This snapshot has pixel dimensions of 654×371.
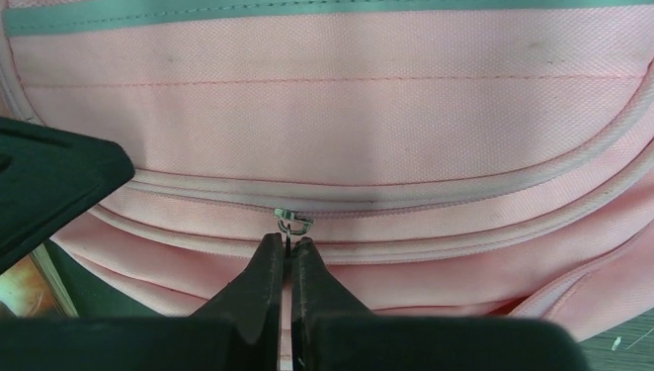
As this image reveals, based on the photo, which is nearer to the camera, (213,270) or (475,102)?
(475,102)

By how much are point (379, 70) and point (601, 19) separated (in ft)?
0.191

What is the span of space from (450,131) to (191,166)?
8.3 cm

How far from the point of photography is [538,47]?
0.119m

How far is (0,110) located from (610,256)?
0.233 m

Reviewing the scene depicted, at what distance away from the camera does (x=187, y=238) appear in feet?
0.513

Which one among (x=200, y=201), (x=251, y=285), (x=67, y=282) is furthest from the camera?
(x=67, y=282)

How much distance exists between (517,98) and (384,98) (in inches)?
1.45

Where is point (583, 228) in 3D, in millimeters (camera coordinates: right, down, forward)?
(86, 15, 150)

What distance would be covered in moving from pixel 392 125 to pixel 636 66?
0.221 ft

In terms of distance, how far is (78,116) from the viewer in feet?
0.484

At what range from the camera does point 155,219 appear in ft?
0.514

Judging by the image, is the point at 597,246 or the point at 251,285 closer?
the point at 251,285

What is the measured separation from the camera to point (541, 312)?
156 millimetres

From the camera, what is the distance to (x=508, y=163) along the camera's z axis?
0.131 meters

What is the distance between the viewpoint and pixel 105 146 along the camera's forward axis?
0.421 feet

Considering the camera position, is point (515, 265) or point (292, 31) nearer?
point (292, 31)

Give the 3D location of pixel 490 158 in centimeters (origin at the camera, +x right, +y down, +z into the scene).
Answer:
(4.8, -0.8, 13.1)

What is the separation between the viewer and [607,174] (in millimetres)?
139

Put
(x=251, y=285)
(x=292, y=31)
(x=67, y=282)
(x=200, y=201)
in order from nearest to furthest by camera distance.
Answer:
(x=251, y=285), (x=292, y=31), (x=200, y=201), (x=67, y=282)

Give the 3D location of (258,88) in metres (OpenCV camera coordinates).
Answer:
(-0.021, -0.029, 0.129)

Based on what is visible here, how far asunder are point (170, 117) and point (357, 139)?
0.203 ft

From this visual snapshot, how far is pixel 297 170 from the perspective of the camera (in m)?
0.134
